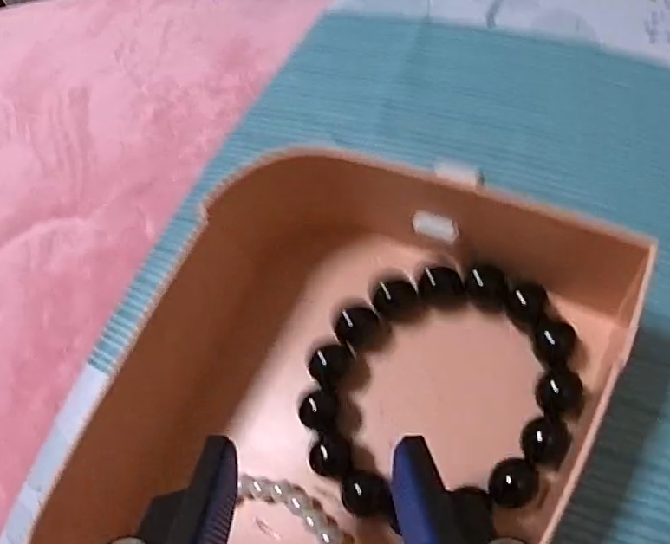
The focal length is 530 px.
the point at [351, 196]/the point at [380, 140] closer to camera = The point at [351, 196]
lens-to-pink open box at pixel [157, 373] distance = 16.2 cm
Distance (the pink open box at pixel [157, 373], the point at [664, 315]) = 17.2 cm
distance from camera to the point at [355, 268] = 19.4 cm
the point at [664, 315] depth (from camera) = 15.7 cm
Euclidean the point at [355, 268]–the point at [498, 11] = 17.1 cm
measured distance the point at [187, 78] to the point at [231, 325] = 40.0 cm
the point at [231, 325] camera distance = 18.6 cm
